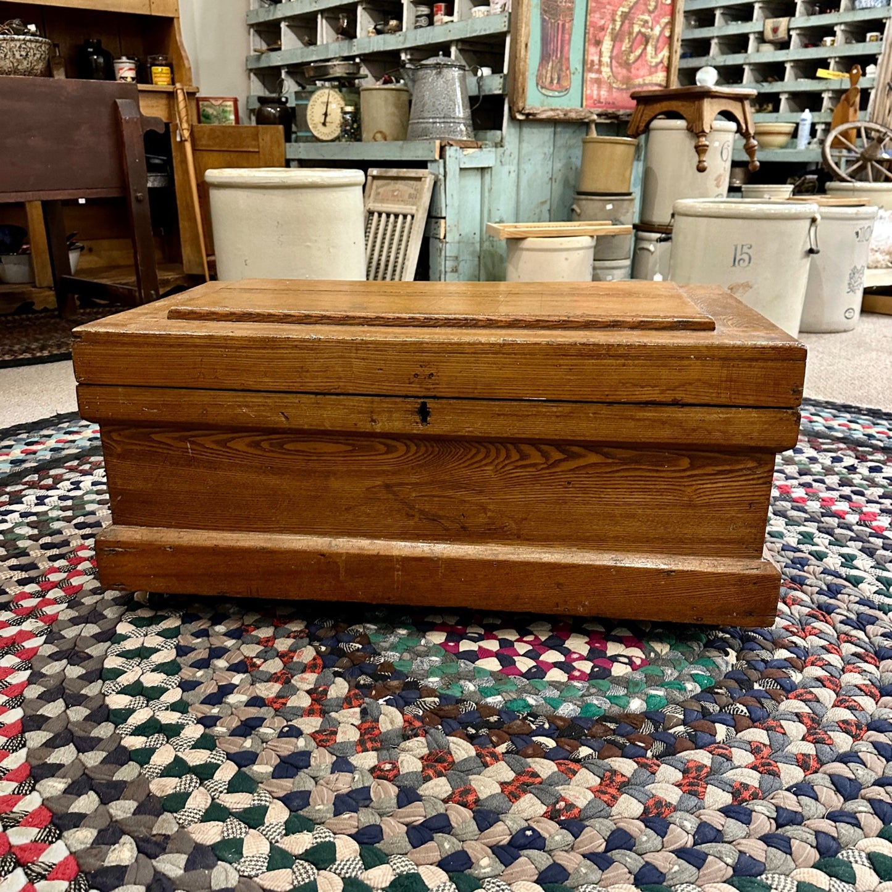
the antique scale_width	20 cm
the chest lid end-to-end length	106 cm
farther from camera (the galvanized metal pitcher vs the chest lid)	The galvanized metal pitcher
distance between the antique scale at (x=331, y=96) and the chest lid at (x=454, y=344)	255 cm
